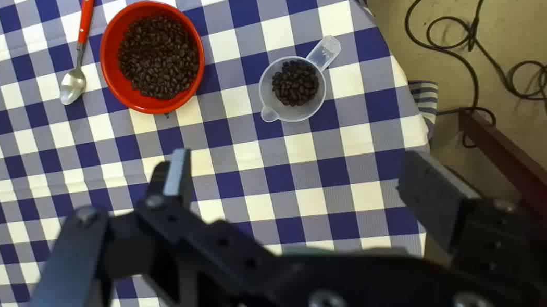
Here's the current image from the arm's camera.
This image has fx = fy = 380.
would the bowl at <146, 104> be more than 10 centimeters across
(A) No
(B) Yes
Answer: B
